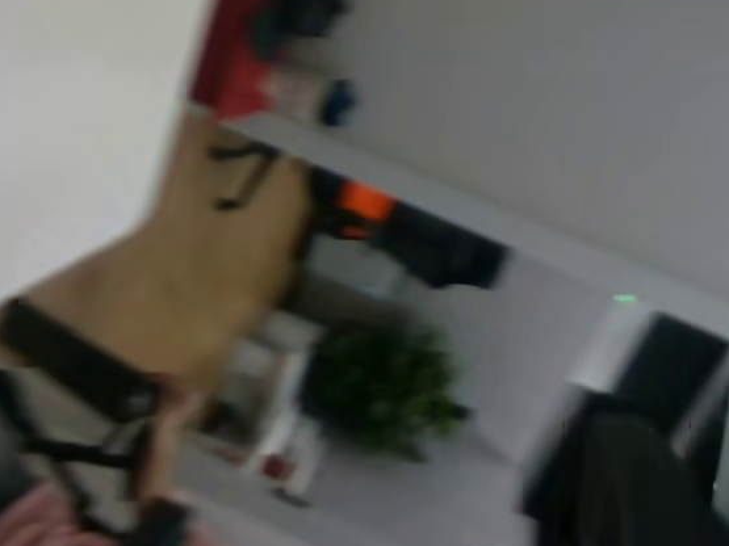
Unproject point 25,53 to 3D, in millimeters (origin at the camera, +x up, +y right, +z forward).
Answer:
(116, -179, 432)

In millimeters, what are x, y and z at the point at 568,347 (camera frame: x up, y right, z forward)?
(-425, 1162, 4598)

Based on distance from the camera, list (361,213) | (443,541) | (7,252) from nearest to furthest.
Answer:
(7,252) < (361,213) < (443,541)

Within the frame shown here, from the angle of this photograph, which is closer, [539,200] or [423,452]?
[539,200]

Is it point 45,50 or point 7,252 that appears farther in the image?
point 7,252

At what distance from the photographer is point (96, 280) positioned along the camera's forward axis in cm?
253.3

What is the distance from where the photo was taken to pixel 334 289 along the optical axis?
4.941 meters

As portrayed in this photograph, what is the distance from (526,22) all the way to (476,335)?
3.476m

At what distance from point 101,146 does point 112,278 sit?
2196 millimetres

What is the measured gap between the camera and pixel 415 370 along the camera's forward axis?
14.329 ft

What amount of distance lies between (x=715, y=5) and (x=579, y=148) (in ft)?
0.938

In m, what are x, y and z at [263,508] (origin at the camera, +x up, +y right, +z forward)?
(-0.923, -0.395, 3.133)

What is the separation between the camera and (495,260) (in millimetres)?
3354

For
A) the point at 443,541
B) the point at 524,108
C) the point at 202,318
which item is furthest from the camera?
the point at 443,541

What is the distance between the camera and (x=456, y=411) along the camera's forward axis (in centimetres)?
441.1

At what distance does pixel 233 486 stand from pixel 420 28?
2.301 m

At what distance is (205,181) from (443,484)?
2718 millimetres

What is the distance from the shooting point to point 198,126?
276.8cm

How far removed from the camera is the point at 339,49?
1.437m

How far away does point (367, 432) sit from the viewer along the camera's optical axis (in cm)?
439.8

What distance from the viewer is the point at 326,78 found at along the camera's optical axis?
4.603 feet

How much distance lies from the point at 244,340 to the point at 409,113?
10.438ft

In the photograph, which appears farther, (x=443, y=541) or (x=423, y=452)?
(x=443, y=541)
